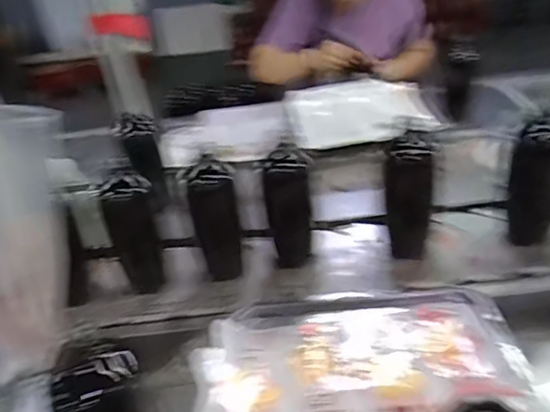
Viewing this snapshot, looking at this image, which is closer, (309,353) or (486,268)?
(309,353)

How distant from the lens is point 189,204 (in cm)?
68.9

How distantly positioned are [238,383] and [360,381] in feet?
0.415

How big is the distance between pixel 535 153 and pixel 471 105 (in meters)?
0.684

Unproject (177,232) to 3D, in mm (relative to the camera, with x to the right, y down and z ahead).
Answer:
(-143, 39, 712)

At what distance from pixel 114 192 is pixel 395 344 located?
0.415 meters

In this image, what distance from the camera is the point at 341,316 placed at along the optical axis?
22.48 inches

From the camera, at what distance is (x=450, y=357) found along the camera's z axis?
46.9 cm

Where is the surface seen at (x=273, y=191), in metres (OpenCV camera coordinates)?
(-0.002, -0.020, 0.690)

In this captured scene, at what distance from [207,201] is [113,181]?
129 millimetres

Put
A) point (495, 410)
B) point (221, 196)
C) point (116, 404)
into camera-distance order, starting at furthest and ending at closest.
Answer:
1. point (221, 196)
2. point (116, 404)
3. point (495, 410)

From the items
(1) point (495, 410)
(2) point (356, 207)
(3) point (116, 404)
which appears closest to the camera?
(1) point (495, 410)

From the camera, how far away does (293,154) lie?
0.673 metres

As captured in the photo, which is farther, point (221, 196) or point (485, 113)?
point (485, 113)

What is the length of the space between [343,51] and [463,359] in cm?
109.9

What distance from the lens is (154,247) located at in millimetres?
721

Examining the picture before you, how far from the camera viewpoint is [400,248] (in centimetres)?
74.3

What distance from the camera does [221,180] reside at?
26.79 inches

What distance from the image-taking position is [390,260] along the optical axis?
27.59 inches

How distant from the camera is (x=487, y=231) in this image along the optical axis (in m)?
0.761

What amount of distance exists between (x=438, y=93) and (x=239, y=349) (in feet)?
3.022

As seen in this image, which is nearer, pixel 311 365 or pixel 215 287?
pixel 311 365

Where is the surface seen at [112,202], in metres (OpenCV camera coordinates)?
(-0.222, -0.004, 0.667)
